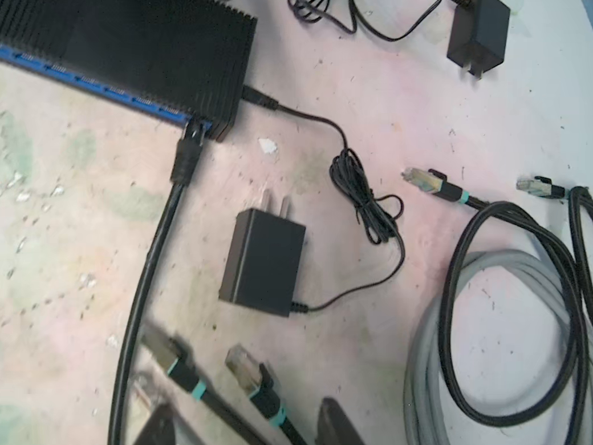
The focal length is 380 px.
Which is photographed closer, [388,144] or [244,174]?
[244,174]

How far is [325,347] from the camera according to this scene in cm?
24.8

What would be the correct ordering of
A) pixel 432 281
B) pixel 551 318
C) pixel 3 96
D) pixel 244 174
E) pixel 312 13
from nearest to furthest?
pixel 3 96, pixel 244 174, pixel 312 13, pixel 432 281, pixel 551 318

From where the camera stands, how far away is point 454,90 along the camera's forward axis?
1.083ft

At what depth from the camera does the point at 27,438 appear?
0.549ft

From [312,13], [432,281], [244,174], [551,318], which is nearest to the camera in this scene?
[244,174]

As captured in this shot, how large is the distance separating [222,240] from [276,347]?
0.066 meters

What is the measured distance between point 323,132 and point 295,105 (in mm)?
26

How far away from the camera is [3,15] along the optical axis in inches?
6.08

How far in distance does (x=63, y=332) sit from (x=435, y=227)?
252mm

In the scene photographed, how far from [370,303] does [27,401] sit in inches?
7.91

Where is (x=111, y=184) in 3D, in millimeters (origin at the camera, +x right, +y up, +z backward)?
(-100, 19, -195)

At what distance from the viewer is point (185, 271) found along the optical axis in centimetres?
21.0

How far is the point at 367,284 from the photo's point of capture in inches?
10.53

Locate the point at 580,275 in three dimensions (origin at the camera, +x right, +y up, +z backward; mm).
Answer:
(205, -35, -321)

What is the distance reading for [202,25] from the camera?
0.202m

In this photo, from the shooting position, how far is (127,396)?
0.615 feet

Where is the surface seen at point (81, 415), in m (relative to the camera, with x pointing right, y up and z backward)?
(-0.105, -0.088, -0.179)

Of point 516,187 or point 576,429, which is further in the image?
point 516,187

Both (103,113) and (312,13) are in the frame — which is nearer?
(103,113)

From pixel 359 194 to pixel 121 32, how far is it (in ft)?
0.556

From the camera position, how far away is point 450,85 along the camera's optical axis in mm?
329

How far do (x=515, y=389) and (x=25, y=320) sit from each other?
331 mm
